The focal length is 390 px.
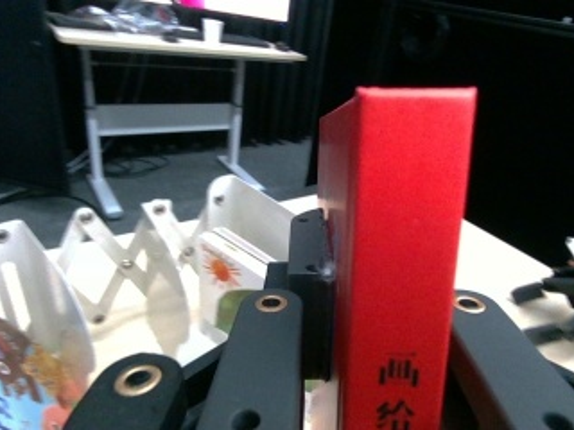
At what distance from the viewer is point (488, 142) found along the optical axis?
1448mm

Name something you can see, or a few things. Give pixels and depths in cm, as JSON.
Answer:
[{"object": "red book", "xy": [399, 260], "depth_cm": 5.4}]

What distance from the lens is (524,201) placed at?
4.486 ft

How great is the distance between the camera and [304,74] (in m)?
2.76

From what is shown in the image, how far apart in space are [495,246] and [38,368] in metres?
0.66

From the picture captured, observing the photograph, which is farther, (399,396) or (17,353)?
(17,353)

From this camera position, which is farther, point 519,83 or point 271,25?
point 271,25

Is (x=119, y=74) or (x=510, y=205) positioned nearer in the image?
(x=510, y=205)

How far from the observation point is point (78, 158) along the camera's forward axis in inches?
82.93

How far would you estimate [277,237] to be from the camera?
330mm

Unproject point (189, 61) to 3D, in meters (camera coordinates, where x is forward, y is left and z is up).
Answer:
(2.216, 0.544, 0.860)

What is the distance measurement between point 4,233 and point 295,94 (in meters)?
2.68

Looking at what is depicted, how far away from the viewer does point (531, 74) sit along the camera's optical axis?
1.28m

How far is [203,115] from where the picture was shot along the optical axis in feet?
7.28

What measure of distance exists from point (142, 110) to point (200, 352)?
1884mm

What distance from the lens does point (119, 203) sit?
1.92 meters

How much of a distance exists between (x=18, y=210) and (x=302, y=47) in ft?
6.21

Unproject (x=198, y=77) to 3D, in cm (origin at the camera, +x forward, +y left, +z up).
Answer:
(229.2, 51.1, 79.6)
